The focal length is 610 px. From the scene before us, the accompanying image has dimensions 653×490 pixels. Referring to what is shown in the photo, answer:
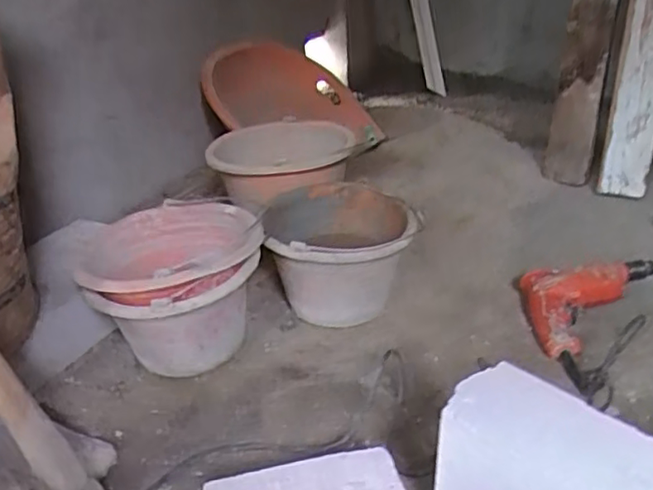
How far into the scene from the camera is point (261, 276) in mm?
1074

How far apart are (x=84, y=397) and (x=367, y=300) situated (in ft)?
1.41

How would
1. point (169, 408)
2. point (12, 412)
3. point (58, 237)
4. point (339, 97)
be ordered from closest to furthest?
point (12, 412) < point (169, 408) < point (58, 237) < point (339, 97)

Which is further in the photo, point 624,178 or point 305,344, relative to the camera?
point 624,178

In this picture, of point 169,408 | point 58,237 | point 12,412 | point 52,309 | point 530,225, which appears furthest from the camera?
point 530,225

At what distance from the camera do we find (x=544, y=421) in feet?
1.70

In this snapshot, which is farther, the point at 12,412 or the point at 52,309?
the point at 52,309

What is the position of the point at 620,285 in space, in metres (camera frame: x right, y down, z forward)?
(0.462, 0.064, 0.959)

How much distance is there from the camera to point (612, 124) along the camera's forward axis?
1288 mm

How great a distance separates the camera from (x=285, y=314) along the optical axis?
1001 mm

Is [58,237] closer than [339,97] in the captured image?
Yes

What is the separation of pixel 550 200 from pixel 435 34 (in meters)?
0.64

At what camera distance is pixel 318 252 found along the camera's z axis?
858mm

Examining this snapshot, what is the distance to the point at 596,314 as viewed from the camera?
95.7cm

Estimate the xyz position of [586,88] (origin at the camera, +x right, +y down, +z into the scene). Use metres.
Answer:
(0.566, -0.340, 1.328)

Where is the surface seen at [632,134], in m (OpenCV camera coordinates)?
(0.640, -0.231, 1.273)

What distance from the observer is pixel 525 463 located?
49.1cm

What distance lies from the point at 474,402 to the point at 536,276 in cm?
48.8

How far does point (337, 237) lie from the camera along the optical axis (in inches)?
42.33

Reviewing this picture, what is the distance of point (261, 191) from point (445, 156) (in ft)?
1.52

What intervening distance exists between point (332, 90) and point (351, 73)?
7.8 cm

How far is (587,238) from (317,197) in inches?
23.02

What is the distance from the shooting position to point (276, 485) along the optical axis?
627mm
